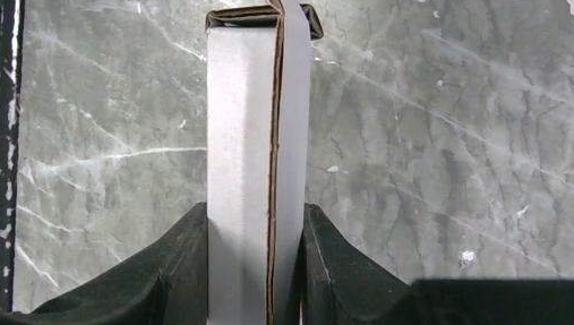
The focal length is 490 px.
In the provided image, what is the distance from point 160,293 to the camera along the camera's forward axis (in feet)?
0.265

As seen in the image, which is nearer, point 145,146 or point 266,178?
point 266,178

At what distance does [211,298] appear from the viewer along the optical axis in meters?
0.120

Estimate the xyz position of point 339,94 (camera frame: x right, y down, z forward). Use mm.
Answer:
(23, -30, 218)

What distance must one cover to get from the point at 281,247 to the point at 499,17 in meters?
0.150

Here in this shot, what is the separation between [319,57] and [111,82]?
10.3cm

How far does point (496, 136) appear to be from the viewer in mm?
208

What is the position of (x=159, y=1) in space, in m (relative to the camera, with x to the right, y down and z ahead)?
(-0.061, -0.076, 0.231)

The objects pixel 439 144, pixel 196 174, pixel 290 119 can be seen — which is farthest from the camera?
pixel 196 174

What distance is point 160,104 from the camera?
0.234 metres

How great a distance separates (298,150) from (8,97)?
19.8 centimetres

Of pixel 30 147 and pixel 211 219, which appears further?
pixel 30 147

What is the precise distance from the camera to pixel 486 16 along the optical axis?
0.672ft

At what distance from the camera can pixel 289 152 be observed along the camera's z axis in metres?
0.115

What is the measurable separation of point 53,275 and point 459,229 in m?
0.201

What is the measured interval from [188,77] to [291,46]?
0.130 meters

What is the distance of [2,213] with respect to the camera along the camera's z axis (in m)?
0.254

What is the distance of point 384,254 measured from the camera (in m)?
0.220

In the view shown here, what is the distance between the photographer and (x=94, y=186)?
24.4 centimetres

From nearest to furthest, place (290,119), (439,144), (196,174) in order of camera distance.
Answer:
(290,119) → (439,144) → (196,174)

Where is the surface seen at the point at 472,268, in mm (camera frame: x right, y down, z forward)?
(80, 46, 214)

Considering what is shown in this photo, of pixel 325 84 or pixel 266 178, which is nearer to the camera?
pixel 266 178

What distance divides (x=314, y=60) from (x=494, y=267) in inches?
4.67
